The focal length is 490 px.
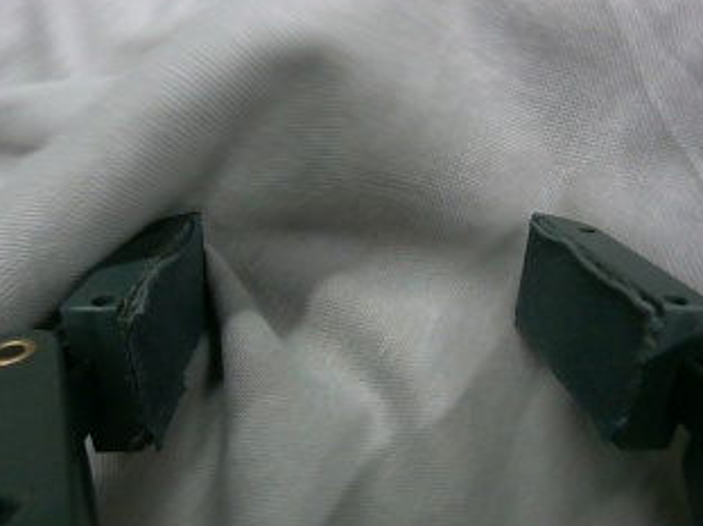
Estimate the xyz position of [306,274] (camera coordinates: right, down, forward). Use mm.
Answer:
(-11, 3, 115)

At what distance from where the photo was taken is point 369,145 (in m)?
0.112

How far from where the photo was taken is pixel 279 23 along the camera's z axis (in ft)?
0.324

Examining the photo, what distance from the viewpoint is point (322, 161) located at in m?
0.111

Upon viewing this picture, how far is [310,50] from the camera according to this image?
0.103 m

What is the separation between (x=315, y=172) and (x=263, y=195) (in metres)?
0.013

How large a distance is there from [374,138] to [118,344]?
7.1 cm

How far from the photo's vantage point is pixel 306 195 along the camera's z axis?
110 mm

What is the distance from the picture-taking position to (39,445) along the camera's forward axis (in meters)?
0.053

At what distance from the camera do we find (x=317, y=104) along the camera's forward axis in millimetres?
111

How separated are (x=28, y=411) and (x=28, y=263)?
29 millimetres

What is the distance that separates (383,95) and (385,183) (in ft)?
0.073

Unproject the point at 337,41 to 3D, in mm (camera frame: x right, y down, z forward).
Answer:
(-3, -49, 109)

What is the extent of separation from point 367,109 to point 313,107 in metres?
0.013

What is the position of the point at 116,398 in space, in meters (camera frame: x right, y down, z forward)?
(-0.036, 0.021, 0.073)

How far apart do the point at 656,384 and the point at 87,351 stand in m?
0.085

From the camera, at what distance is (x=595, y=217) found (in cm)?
10.6

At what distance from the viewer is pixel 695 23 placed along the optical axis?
0.132 m
